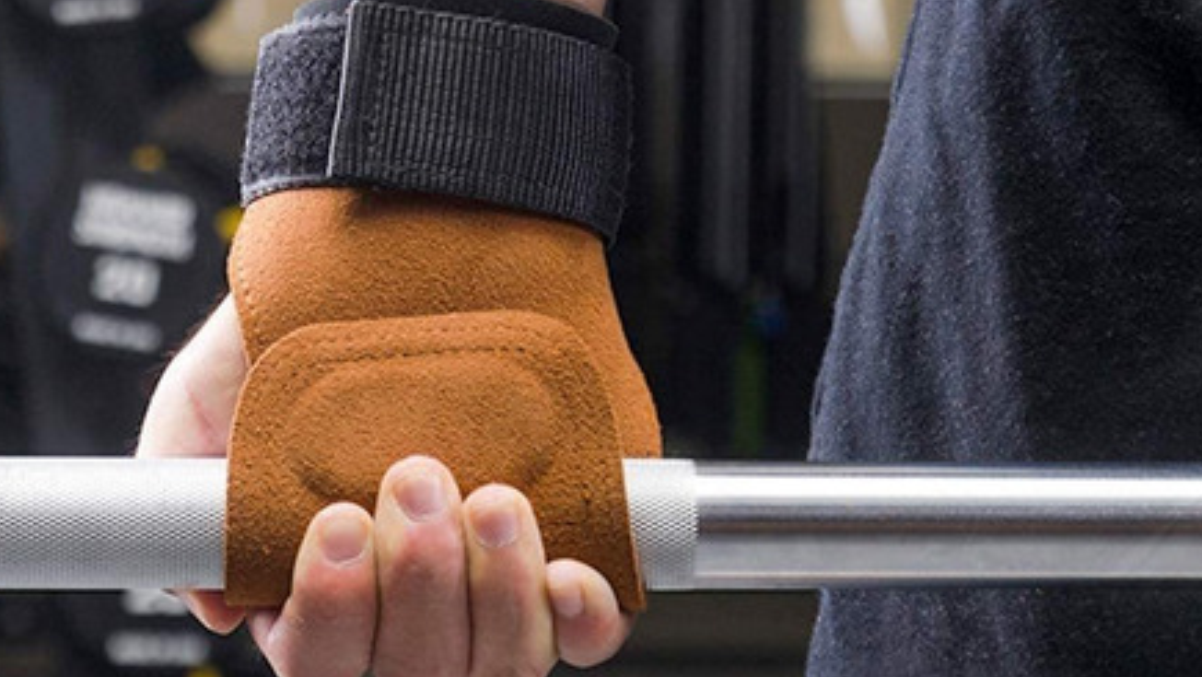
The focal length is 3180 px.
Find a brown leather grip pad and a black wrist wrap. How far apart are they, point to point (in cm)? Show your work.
Brown leather grip pad: pixel (426, 371), depth ~ 68.1 cm
Black wrist wrap: pixel (443, 111), depth ~ 69.6 cm
Difference across the image ~ 5.7 cm
Depth difference = 69.6 - 68.1 = 1.5 cm
Distance = sqrt(difference across the image**2 + depth difference**2) = sqrt(5.7**2 + 1.5**2) = 5.9 cm
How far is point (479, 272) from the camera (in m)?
0.70
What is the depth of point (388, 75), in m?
0.70
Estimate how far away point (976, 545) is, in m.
0.68
